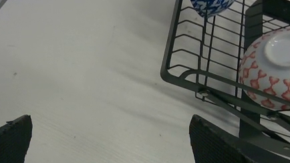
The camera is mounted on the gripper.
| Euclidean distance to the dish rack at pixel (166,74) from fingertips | 0.168 m |
